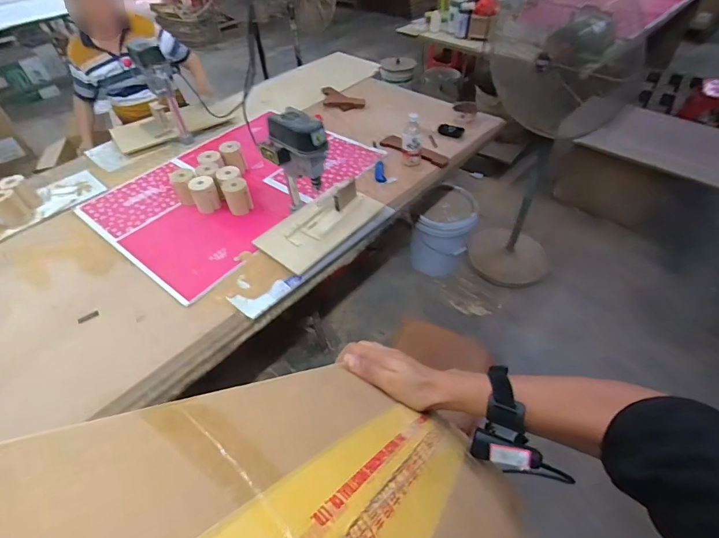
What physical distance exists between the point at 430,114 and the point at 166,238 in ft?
3.571

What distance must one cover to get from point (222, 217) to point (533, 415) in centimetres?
111.1

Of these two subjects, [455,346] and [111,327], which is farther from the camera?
[455,346]

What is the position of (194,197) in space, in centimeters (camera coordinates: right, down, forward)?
(-54.0, -23.5, 120.8)

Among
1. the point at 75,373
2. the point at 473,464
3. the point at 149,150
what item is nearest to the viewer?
the point at 473,464

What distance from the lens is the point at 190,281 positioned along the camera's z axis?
3.396 feet

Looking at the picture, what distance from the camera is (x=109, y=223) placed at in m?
1.210

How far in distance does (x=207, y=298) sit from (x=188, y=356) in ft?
0.559

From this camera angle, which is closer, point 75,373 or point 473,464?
point 473,464

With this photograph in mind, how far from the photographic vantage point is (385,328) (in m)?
1.659

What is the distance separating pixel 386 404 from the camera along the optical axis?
39.8cm

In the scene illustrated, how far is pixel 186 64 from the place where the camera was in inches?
71.29

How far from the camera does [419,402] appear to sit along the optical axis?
40.8cm

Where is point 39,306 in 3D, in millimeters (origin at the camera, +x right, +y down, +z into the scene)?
(-878, 104, 1013)

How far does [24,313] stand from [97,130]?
1.186 m

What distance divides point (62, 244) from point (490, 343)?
1637mm

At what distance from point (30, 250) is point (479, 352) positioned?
1.416 m

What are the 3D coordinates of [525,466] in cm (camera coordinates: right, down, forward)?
(17.4, 20.7, 38.7)

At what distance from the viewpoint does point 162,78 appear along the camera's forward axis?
1.350 meters

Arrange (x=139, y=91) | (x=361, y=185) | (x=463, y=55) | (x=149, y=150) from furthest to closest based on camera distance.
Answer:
(x=463, y=55) → (x=139, y=91) → (x=149, y=150) → (x=361, y=185)

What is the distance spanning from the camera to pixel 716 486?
0.240m

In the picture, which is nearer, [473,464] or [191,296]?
[473,464]

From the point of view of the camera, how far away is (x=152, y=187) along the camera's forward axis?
1.331 meters
